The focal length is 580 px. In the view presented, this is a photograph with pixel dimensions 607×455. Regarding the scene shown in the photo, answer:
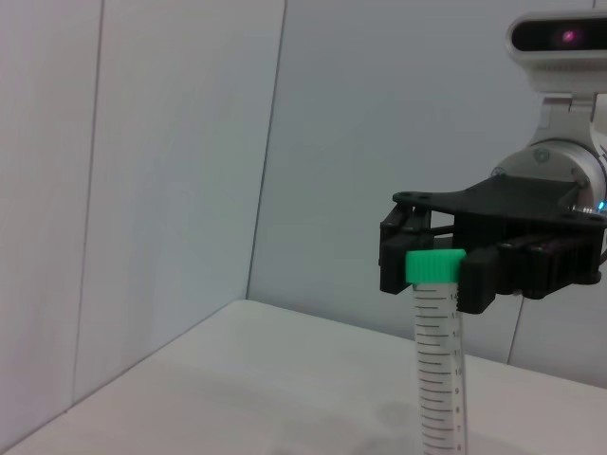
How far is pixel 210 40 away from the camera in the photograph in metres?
0.628

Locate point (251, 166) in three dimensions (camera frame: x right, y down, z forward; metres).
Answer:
(-0.063, -0.090, 0.811)

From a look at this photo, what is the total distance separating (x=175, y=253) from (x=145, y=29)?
0.814ft

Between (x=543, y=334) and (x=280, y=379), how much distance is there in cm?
38.2

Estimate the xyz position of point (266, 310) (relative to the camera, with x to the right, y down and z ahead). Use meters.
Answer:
(-0.044, 0.118, 0.847)

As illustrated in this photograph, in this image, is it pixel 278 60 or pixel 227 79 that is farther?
pixel 278 60

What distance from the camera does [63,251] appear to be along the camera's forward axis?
18.57 inches

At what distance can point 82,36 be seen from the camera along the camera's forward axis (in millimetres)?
441

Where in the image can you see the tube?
(438, 379)

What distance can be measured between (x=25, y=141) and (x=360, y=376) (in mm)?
447

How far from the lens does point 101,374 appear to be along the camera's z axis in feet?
1.864

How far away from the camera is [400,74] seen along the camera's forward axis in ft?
2.570

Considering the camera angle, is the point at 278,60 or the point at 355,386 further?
the point at 278,60

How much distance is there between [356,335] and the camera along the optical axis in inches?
31.64

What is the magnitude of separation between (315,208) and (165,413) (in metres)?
0.397

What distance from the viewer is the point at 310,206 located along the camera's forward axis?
33.47 inches

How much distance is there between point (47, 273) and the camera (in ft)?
1.513
